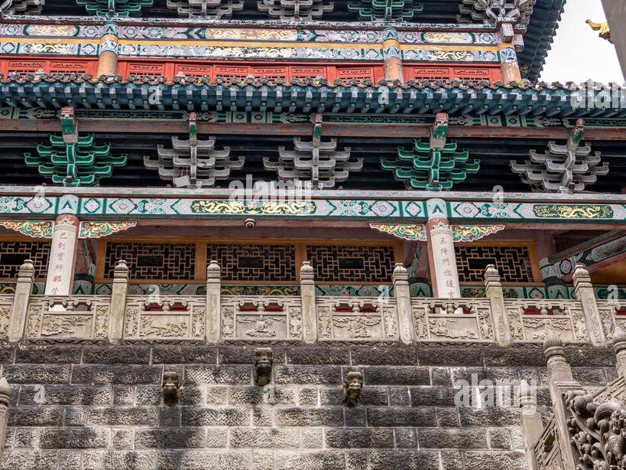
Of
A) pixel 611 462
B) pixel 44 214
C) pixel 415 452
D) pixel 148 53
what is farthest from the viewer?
pixel 148 53

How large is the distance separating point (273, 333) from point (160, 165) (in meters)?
5.61

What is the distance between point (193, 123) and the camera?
56.1 ft

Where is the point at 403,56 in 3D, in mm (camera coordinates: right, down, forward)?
(1891, -3752, 20652)

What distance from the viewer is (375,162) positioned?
18.0m

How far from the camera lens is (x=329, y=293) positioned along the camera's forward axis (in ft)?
55.3

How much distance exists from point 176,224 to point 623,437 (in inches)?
422

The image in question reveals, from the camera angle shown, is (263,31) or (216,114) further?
(263,31)

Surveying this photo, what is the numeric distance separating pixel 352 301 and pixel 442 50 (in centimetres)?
934

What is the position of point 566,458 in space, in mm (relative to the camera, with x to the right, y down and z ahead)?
(2130, 1873, 8336)

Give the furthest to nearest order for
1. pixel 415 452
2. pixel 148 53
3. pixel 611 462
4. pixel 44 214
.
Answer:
pixel 148 53 > pixel 44 214 > pixel 415 452 > pixel 611 462

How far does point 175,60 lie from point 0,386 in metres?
11.5

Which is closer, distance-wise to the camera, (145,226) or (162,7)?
(145,226)

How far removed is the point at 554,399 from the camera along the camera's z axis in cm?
856

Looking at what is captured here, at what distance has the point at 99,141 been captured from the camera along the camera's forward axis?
17.3 meters

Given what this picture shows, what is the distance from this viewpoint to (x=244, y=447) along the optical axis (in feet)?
36.7

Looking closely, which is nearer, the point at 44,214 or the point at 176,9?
the point at 44,214

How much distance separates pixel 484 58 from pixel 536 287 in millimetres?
5825

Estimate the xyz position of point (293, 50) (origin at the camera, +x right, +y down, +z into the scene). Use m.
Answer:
(-0.40, -3.88, 20.55)

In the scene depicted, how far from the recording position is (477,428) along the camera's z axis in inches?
454

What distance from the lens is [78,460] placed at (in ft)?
35.4

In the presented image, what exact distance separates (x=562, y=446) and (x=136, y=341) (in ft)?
20.0

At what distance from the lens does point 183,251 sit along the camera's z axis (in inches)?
689
